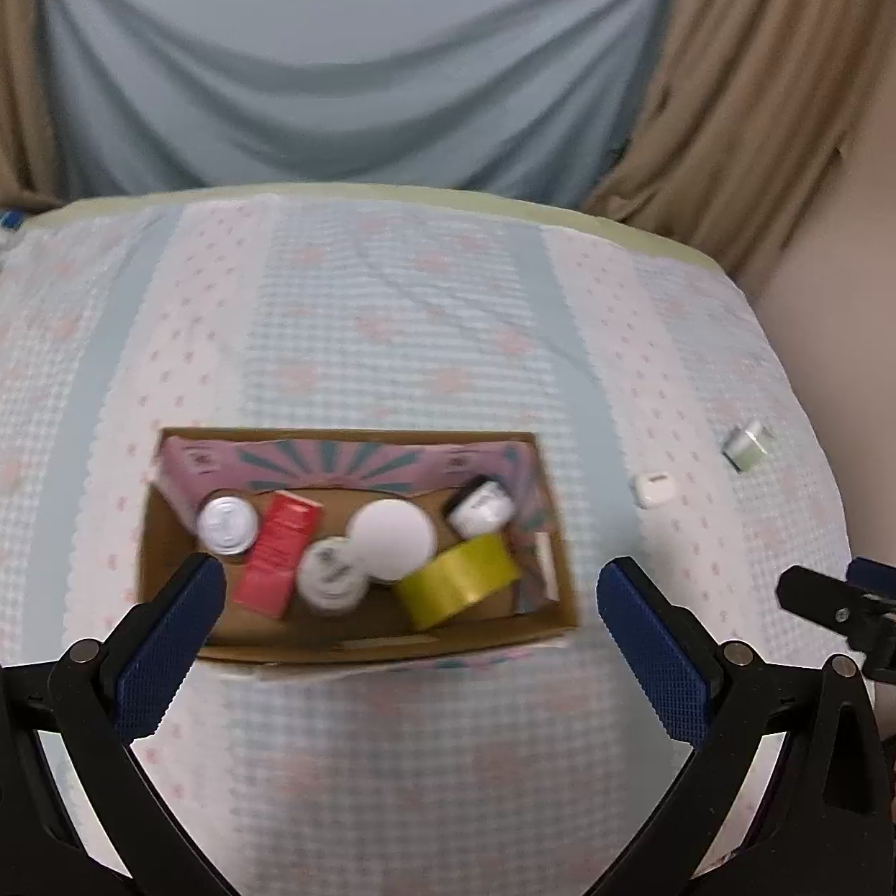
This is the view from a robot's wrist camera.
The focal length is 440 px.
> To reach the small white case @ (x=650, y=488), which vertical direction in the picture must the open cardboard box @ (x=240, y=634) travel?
Up.
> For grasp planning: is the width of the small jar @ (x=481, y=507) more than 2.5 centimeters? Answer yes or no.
Yes.
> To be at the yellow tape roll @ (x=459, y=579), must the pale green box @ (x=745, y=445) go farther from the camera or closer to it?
Closer.
